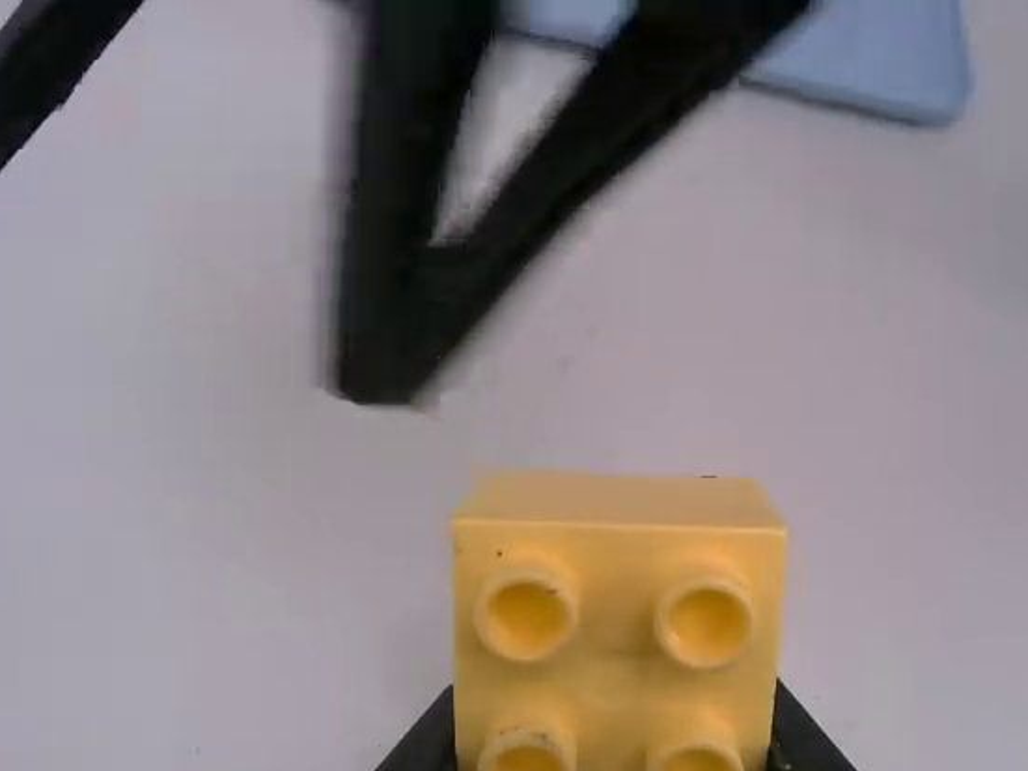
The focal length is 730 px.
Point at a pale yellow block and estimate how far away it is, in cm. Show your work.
Location: (620, 596)
Opposite edges: (455, 663), (776, 673)
Size in pixels = √((776 - 455)² + (673 - 663)²) = 321 px
Real size ≈ 3.4 cm
Depth = focal length × real size / size in pixels = 730 × 3.4 / 321 = 7.7 cm
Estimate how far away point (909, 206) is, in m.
0.391
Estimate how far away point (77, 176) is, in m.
0.313
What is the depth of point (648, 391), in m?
0.310
